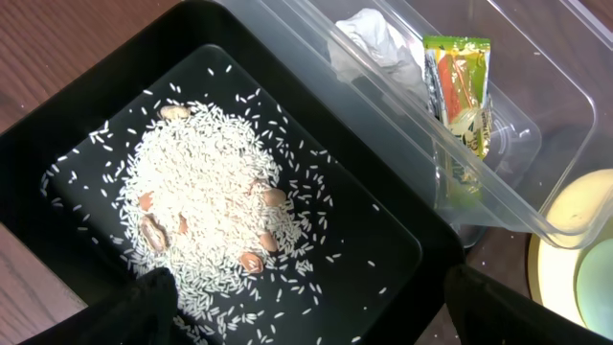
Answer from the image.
Input: Tool tip moves 6 centimetres along its heading. Still short of the black tub at <398, 236> afterwards? Answer yes or no.
Output: yes
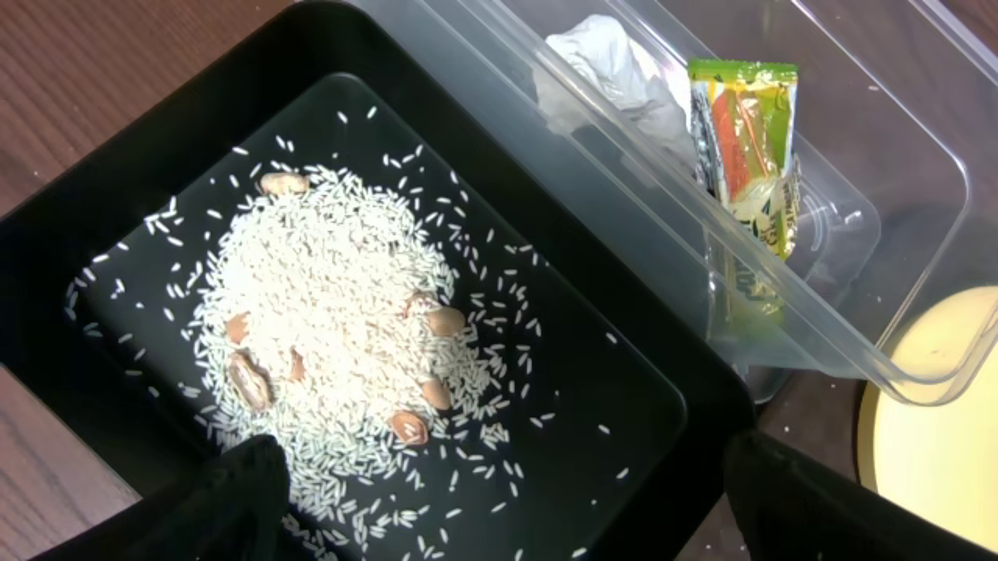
Input: Tool tip moves 10 centimetres along its heading. Still short of the black tub at <649, 387> afterwards? Answer yes or no.
Output: yes
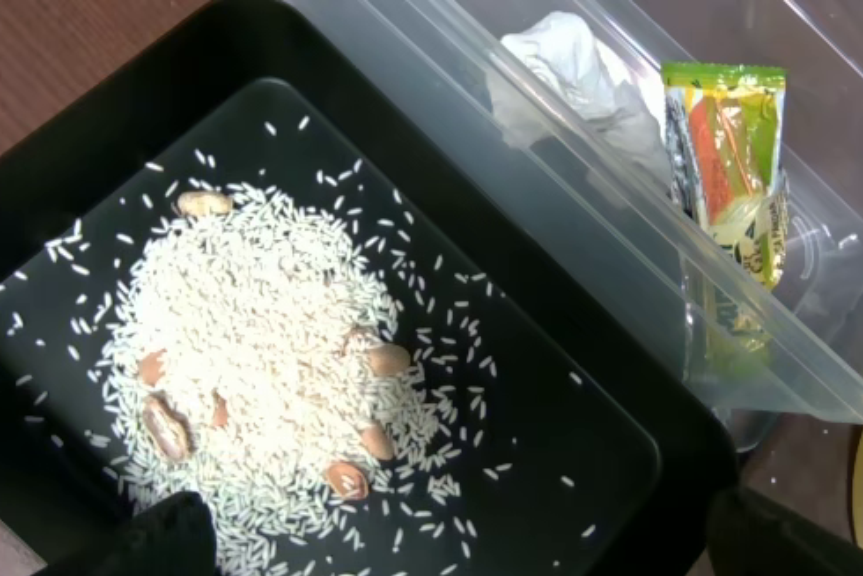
Input: Tool tip moves 8 centimetres along its heading. Still short of the black tub at <615, 432> afterwards? Answer yes or no.
Output: yes
